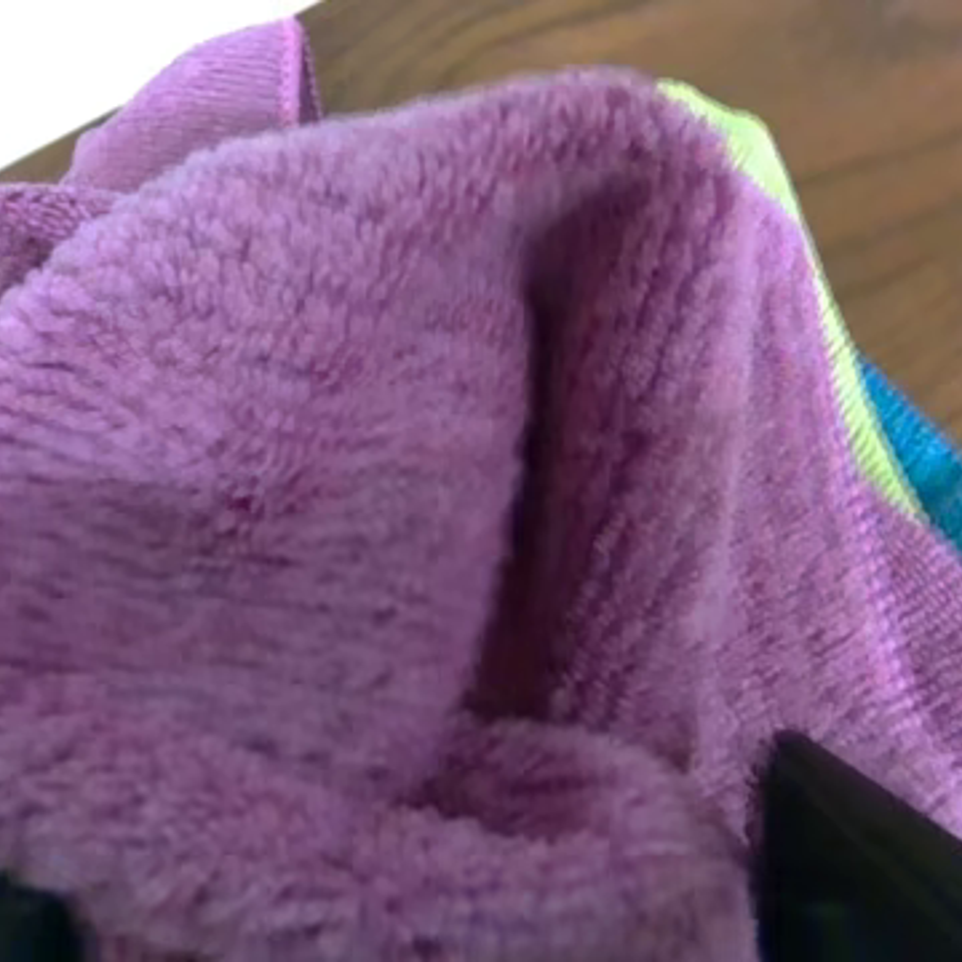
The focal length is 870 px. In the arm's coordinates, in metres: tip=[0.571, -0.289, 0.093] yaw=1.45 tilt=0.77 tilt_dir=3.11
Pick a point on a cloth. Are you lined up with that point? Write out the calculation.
Cloth: pixel (322, 549)
Where the gripper would land if it went straight down: (428, 795)
Offset right in the image ≈ -0.006 m
Offset up in the image ≈ 0.019 m
Image right, in the arm's axes = (cos(yaw), sin(yaw)) = (cos(1.45), sin(1.45)) = (0.121, 0.993)
Image up, in the arm's axes = (-sin(yaw), cos(yaw)) = (-0.993, 0.121)
Move = offset right × image right + offset up × image up = -0.006 × (0.121, 0.993) + 0.019 × (-0.993, 0.121) = (-0.020, -0.004) m
Goal = tip + move = (0.571, -0.289) + (-0.020, -0.004) = (0.551, -0.293) m
Distance to move = √((-0.020)² + (-0.004)²) = 0.02040 m
Lined up (within 0.02 m)? 0.02040 ≥ 0.02, so no
